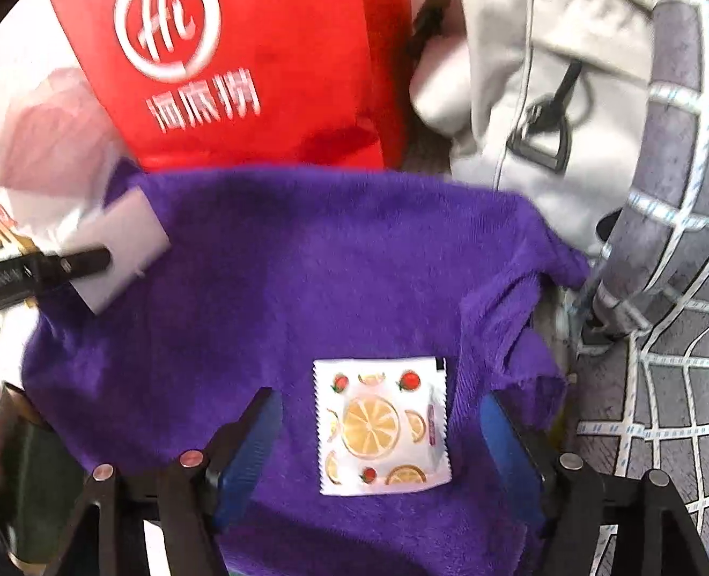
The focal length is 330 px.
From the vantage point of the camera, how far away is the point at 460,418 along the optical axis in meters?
0.132

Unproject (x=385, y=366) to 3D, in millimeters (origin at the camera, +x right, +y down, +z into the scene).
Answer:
(15, 37, 153)

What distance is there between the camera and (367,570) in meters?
0.098

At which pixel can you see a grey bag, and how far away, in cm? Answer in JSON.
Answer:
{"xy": [535, 76], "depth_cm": 11.9}

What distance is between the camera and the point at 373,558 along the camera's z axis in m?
0.101

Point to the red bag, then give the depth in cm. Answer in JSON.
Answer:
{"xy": [245, 49], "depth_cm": 13.4}

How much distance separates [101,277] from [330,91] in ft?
0.592

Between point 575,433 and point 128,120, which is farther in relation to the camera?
point 128,120

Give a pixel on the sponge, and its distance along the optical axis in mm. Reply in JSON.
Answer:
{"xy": [122, 249], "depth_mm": 180}

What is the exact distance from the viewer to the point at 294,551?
0.354 ft

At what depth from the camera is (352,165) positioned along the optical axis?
7.57 inches

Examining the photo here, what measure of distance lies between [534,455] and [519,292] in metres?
0.082

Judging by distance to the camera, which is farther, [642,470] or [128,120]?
[128,120]

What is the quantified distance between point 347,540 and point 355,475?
3.0 cm

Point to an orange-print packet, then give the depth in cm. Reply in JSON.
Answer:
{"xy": [382, 425], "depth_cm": 13.7}

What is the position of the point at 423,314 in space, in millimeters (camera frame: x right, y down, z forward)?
(35, 13, 164)

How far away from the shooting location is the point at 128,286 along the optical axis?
0.206 m

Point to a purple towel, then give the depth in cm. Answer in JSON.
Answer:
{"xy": [322, 274], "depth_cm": 18.9}

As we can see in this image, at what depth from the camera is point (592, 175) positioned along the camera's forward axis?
126mm

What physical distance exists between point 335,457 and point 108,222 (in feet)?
0.653

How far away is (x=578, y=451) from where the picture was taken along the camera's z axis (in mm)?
104

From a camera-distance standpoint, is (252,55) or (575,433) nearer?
(575,433)

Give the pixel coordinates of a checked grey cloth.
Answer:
(708, 265)
